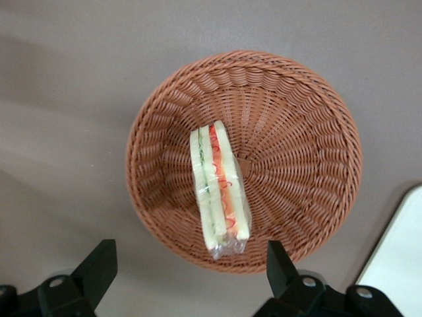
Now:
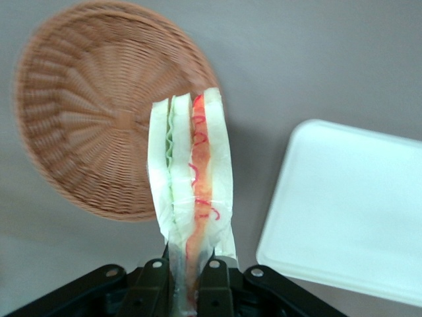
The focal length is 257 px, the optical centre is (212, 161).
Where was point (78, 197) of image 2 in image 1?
[182, 245]
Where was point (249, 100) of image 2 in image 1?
[370, 159]
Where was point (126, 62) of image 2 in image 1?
[255, 112]
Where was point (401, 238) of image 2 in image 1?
out of view
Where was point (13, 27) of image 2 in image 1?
[133, 63]
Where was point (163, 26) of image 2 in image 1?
[322, 89]
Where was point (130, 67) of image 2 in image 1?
[257, 116]
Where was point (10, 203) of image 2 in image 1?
[89, 237]
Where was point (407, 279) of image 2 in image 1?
out of view
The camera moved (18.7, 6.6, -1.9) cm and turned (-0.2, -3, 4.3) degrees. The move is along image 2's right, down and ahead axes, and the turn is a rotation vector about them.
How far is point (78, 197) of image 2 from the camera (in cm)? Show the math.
In image 1: (182, 245)
Lens distortion: small
Without the rotation = (182, 245) rotated by (0.2, 3, -4.3) degrees = (202, 245)
Shift in x = 202 - 78 = 124 px
Pixels from centre = 202 - 212 = -10 px
Depth = (focal length * move right - pixels from centre * move ahead) / shift = (257 * 18.7 - (-10) * (-1.9)) / 124 = (4805.9 - 19) / 124 = 4786.9 / 124 = 38.6 cm
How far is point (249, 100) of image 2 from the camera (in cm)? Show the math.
In image 1: (370, 159)
Lens distortion: small
Without the rotation = (370, 159) rotated by (0.2, 3, -4.3) degrees = (389, 145)
Shift in x = 389 - 249 = 140 px
Pixels from centre = 389 - 212 = 177 px
Depth = (focal length * move right - pixels from centre * move ahead) / shift = (257 * 18.7 - 177 * (-1.9)) / 140 = (4805.9 - (-336.3)) / 140 = 5142.2 / 140 = 36.7 cm
